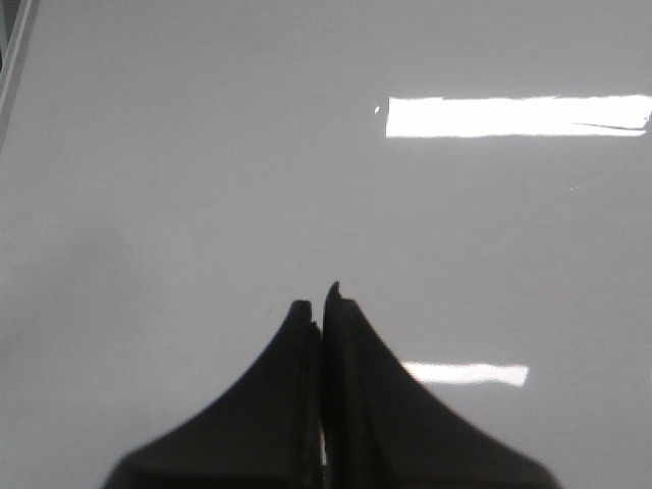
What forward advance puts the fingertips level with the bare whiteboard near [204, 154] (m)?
The gripper's remaining advance to be level with the bare whiteboard near [204, 154] is 0.401 m.
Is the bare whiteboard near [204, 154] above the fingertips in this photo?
Yes.
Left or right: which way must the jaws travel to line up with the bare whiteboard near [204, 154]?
To grasp the bare whiteboard near [204, 154], the jaws have to slide left.
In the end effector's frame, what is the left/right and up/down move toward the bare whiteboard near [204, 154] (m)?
In gripper coordinates, pointing the fingers straight at the bare whiteboard near [204, 154] calls for a shift of 0.117 m to the left and 0.039 m down.
